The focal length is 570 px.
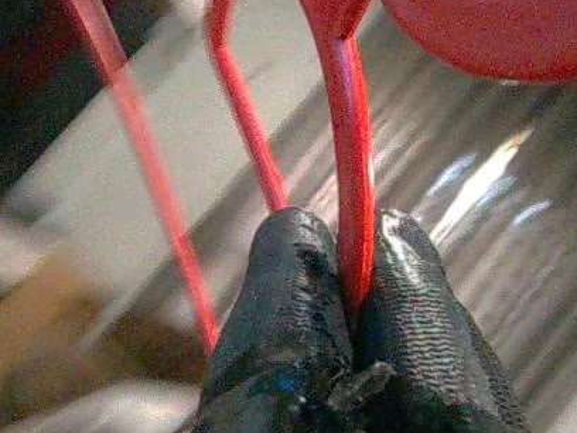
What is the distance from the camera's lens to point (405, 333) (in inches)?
2.56

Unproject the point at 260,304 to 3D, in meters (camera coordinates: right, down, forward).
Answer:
(-0.003, 0.010, 0.067)

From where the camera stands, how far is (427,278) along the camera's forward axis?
0.237 ft

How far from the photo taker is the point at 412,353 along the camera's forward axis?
0.063 metres

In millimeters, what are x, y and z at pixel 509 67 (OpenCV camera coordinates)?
(20, -14, 53)

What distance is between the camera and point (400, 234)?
7.8 centimetres

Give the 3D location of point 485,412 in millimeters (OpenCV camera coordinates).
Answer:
(20, 19, 58)

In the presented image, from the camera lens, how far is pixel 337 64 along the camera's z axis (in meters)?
0.071

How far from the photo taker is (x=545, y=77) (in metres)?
0.051

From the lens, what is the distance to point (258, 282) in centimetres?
7.1

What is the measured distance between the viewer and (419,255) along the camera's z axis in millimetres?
75

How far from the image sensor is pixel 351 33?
69mm
